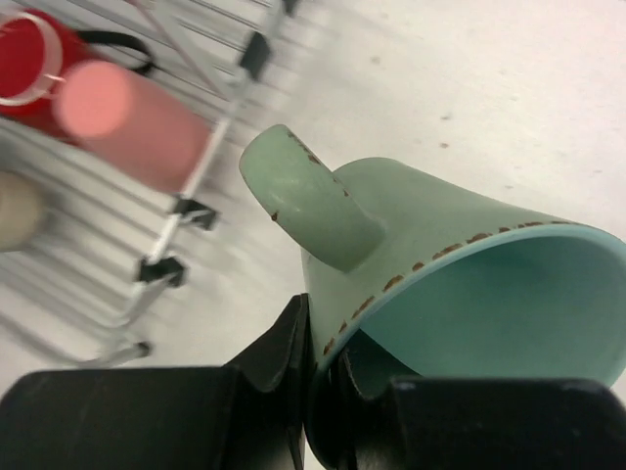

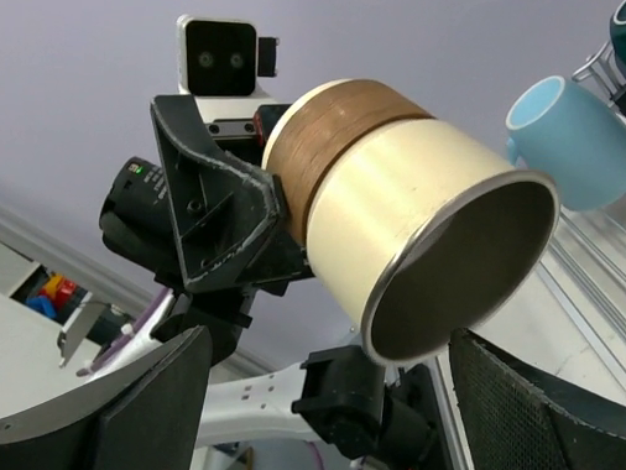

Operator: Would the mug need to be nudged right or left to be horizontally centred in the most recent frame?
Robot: left
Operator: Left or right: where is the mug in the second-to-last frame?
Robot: left
